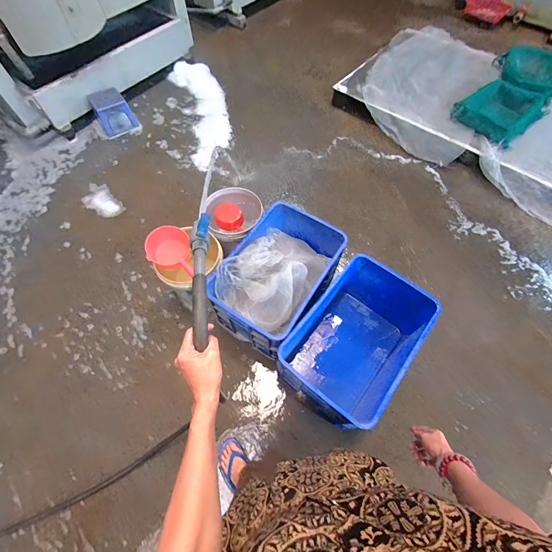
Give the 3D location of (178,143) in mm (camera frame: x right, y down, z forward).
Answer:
(-732, -993, 2122)

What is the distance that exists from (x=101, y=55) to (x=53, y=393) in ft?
7.283

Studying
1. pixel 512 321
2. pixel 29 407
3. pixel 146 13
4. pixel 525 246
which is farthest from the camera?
pixel 146 13

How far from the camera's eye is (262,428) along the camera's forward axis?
4.247 ft

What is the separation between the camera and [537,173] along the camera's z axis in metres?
1.752

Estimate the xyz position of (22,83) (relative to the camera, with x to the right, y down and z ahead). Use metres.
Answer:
(-1.612, -1.226, 1.801)

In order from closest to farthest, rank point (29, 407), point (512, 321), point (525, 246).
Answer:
1. point (29, 407)
2. point (512, 321)
3. point (525, 246)

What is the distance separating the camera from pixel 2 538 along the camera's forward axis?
1.088 meters

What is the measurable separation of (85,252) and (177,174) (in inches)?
30.94

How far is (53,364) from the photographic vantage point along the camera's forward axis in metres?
1.437

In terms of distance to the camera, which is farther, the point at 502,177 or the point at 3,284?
the point at 502,177

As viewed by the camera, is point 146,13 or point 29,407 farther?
point 146,13

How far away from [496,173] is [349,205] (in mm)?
970

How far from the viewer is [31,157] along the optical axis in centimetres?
202.4

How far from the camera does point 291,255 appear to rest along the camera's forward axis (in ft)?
4.742

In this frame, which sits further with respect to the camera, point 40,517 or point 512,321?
point 512,321

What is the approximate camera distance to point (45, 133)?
2.060 m

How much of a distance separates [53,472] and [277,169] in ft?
6.574

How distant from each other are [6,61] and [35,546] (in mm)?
2511

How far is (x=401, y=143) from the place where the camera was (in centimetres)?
201.6

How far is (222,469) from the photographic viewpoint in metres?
1.186

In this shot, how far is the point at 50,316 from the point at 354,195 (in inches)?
76.29

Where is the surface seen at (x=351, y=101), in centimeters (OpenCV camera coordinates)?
(56.3, -130.7, 211.6)
